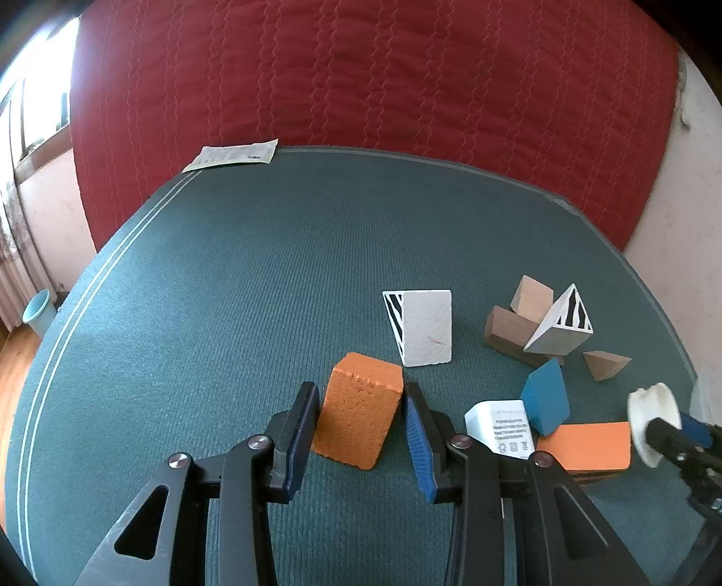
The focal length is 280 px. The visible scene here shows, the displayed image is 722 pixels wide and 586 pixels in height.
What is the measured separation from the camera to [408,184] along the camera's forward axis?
0.34 meters

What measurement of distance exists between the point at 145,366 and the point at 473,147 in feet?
2.06

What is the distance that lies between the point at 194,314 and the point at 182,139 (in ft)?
1.81

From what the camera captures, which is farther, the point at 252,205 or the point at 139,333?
the point at 252,205

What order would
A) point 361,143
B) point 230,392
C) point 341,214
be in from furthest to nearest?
point 361,143 > point 341,214 > point 230,392

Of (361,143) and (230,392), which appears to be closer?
(230,392)

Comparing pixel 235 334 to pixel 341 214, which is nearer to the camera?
pixel 235 334

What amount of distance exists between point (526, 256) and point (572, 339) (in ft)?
0.53

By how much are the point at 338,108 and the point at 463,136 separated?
0.26 meters

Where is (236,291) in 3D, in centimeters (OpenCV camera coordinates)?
(-9.3, -1.6, 18.5)

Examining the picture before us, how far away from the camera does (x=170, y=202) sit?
27.1 centimetres

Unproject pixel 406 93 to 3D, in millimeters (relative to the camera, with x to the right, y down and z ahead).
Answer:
(76, -420, 402)

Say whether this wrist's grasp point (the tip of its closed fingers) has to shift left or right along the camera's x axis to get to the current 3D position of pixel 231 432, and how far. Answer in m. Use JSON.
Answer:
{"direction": "left", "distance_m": 0.068}

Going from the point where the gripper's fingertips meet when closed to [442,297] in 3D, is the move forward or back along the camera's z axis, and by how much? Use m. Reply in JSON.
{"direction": "forward", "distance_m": 0.033}

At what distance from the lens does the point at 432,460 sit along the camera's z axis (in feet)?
0.24

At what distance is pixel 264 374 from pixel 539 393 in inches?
6.18

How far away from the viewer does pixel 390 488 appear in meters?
0.11

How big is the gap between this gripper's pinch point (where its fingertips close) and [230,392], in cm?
7.5

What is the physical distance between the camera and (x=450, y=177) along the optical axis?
1.272 feet

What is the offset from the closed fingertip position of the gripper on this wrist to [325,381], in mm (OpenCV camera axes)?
(-22, 2, 17)

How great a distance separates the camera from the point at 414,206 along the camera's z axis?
0.982ft

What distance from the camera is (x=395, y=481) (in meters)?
0.12

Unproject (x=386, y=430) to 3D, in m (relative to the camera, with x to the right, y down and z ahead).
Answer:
(0.009, 0.051, 0.115)

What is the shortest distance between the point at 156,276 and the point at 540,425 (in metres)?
0.30

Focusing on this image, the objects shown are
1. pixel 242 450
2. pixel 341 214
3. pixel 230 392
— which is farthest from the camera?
pixel 341 214

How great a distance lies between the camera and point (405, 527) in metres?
0.10

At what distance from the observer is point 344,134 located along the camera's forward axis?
0.46 m
